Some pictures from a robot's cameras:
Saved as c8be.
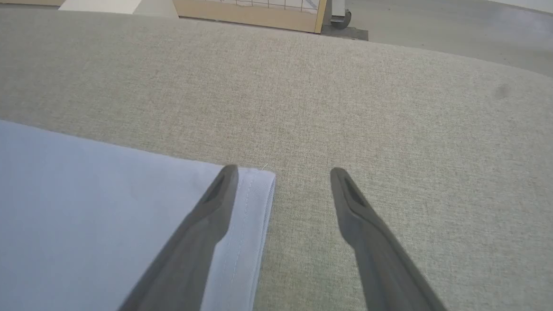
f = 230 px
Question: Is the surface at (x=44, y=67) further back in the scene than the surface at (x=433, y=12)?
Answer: No.

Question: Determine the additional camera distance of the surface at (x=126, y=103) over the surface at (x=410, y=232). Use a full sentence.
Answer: Behind the surface at (x=410, y=232), at a greater camera distance, sits the surface at (x=126, y=103), by 3.8 cm.

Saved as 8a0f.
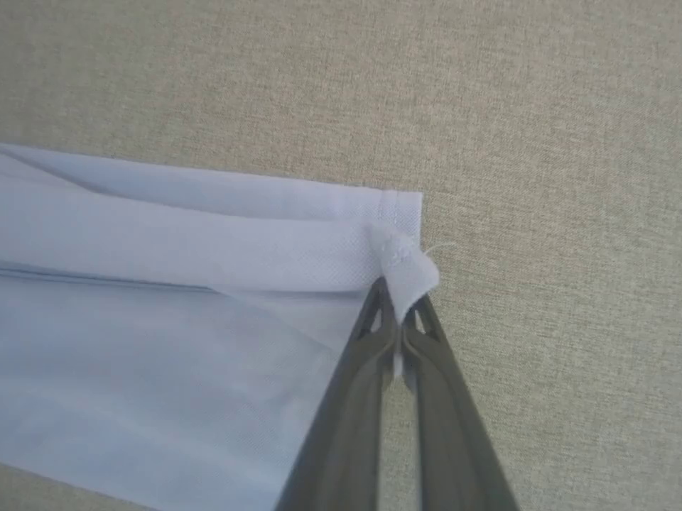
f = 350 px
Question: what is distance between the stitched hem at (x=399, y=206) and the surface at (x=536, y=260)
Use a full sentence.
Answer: A string stretched from the stitched hem at (x=399, y=206) to the surface at (x=536, y=260) would measure 6.4 cm.

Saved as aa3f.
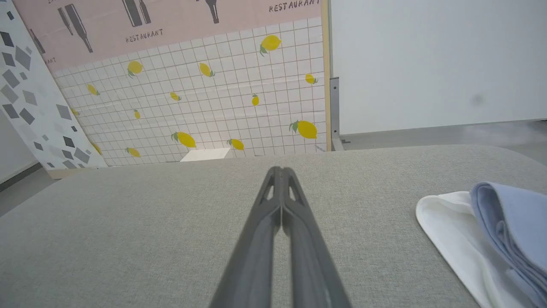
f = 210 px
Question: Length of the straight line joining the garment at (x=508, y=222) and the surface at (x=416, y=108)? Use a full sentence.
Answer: The vector from the garment at (x=508, y=222) to the surface at (x=416, y=108) has a length of 97.5 cm.

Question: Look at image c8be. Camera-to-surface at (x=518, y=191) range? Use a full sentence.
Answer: From the lens, the surface at (x=518, y=191) is about 16.0 cm away.

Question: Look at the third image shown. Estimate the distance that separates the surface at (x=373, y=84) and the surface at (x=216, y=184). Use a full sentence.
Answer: In the real scene, the surface at (x=373, y=84) and the surface at (x=216, y=184) are separated by 89.3 cm, point to point.

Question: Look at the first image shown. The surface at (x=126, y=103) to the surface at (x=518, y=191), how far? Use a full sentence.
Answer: The 3D distance between the surface at (x=126, y=103) and the surface at (x=518, y=191) comes to 29.8 cm.

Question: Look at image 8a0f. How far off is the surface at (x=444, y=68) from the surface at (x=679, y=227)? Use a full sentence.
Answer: A straight line from the surface at (x=679, y=227) to the surface at (x=444, y=68) would be 12.8 cm long.

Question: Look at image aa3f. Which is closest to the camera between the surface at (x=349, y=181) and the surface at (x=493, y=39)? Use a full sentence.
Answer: Of the surface at (x=349, y=181) and the surface at (x=493, y=39), the camera is closer to the surface at (x=349, y=181).

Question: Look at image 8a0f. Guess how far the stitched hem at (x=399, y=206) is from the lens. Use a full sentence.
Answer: Measured from the camera, the stitched hem at (x=399, y=206) is 15.3 cm away.

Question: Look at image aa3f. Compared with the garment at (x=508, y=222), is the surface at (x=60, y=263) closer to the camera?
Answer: No.

